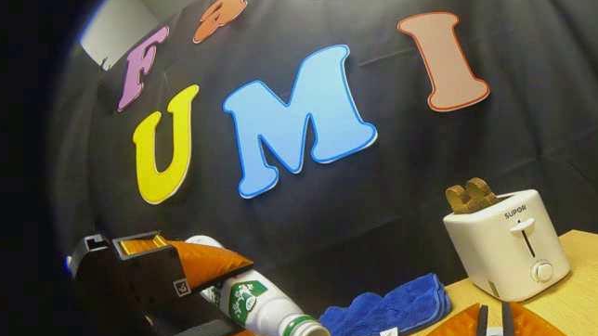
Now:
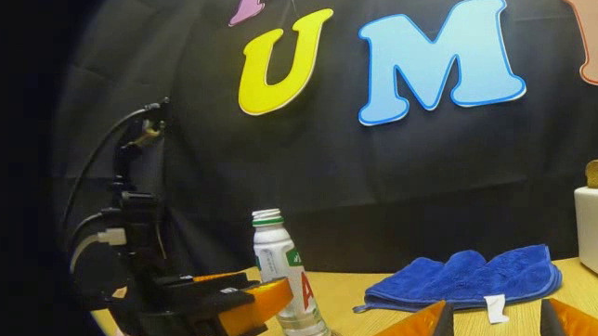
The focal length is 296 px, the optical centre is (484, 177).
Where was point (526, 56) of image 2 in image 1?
[375, 99]
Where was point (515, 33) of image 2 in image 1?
[362, 78]
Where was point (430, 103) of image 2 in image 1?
[295, 166]
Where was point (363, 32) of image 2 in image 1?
[227, 105]
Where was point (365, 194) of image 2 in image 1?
[265, 261]
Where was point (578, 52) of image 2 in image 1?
[425, 83]
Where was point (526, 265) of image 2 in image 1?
[415, 297]
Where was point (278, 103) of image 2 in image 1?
[170, 190]
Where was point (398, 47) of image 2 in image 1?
[258, 116]
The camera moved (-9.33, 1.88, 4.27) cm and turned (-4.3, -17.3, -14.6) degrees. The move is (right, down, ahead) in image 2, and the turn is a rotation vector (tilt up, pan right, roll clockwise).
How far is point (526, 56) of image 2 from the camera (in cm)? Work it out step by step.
In image 1: (375, 99)
Lens distortion: too large to triangulate
Estimated depth ≈ 62.1 cm
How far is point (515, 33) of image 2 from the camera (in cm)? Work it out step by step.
In image 1: (362, 78)
Lens distortion: too large to triangulate
Estimated depth ≈ 62.4 cm
